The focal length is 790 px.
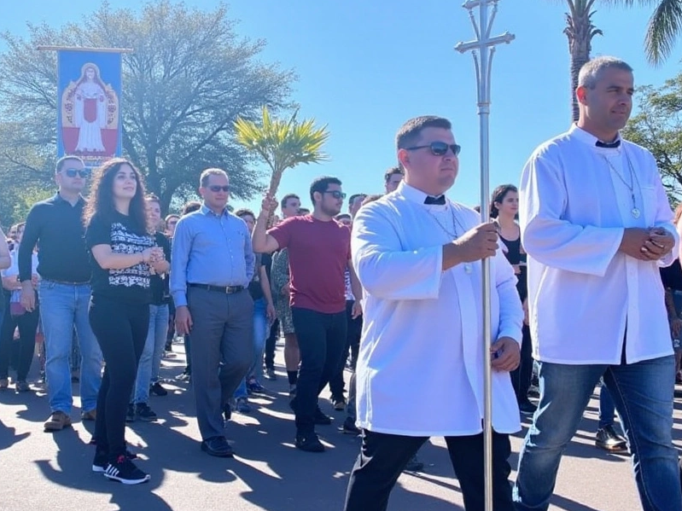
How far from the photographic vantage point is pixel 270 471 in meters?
5.43

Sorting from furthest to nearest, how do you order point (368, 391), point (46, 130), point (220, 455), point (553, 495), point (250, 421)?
point (46, 130) > point (250, 421) > point (220, 455) > point (553, 495) > point (368, 391)

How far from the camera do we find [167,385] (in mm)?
9833

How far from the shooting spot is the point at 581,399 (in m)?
3.53

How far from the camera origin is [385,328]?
120 inches

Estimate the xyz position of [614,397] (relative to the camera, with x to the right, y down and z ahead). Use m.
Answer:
(1.21, 0.63, 3.63)

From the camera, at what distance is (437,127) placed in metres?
3.19

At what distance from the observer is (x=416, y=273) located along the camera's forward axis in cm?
281

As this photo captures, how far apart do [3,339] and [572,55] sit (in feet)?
44.7

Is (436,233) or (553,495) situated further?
(553,495)

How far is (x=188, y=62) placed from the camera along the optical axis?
32.9 m

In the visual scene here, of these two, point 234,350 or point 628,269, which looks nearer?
point 628,269

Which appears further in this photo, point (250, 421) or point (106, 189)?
point (250, 421)

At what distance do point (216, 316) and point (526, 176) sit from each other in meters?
3.15

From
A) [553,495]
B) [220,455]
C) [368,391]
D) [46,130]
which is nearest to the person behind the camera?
[368,391]

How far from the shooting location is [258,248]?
20.7ft

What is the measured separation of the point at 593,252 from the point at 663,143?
25309mm

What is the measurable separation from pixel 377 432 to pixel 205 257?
3.50 metres

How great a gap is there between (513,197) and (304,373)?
2521mm

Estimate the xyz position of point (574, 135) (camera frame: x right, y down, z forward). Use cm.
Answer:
(106, -55, 367)

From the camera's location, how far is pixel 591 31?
17801 millimetres

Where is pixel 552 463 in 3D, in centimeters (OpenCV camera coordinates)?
(93, 92, 361)

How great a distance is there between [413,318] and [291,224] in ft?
12.1
